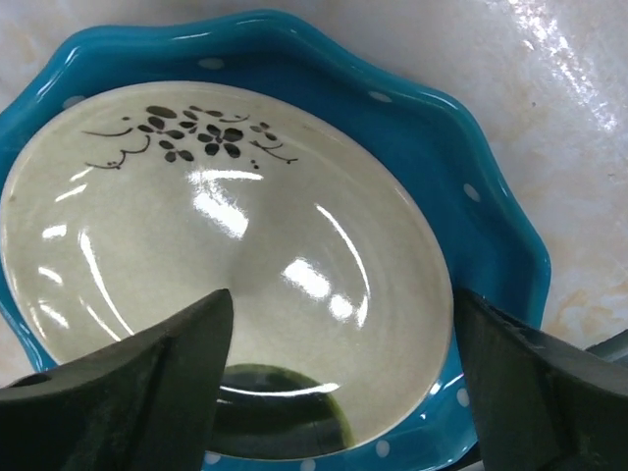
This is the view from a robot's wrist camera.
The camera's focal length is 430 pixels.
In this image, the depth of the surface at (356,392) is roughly 161 millimetres.
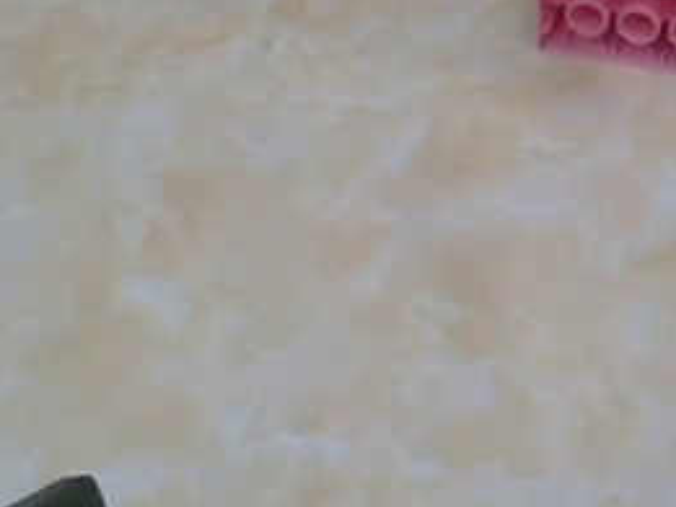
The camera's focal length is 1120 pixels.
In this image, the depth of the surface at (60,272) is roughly 340 millimetres.
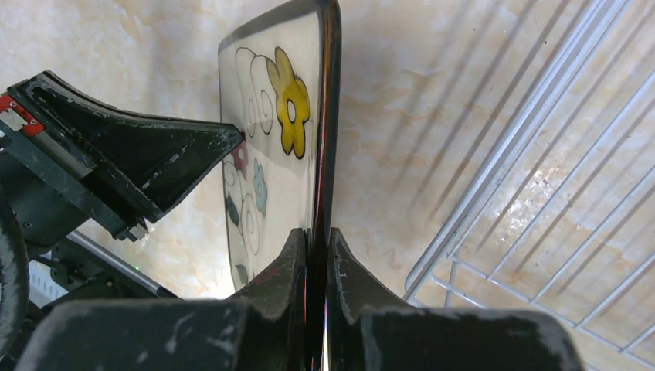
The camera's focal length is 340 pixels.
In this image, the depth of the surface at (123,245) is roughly 377 millimetres.
